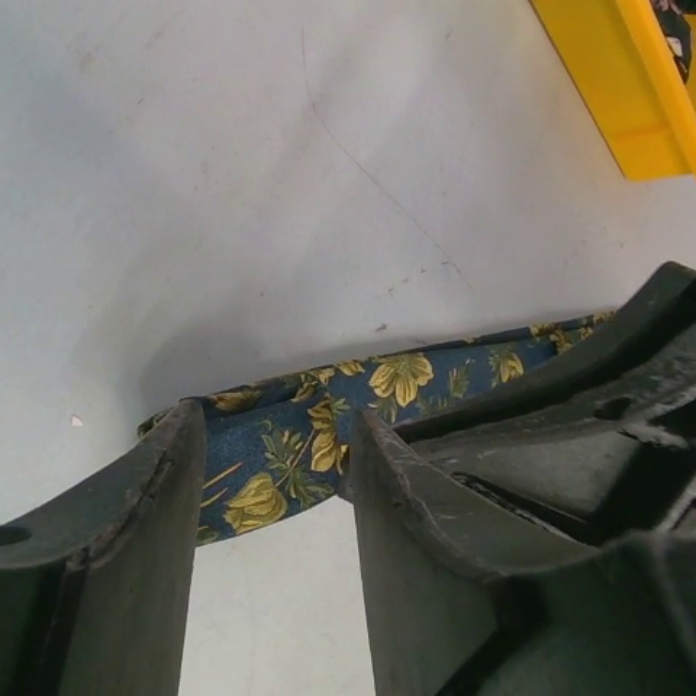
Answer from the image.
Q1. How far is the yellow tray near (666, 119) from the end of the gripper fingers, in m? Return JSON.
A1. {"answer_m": 0.398}

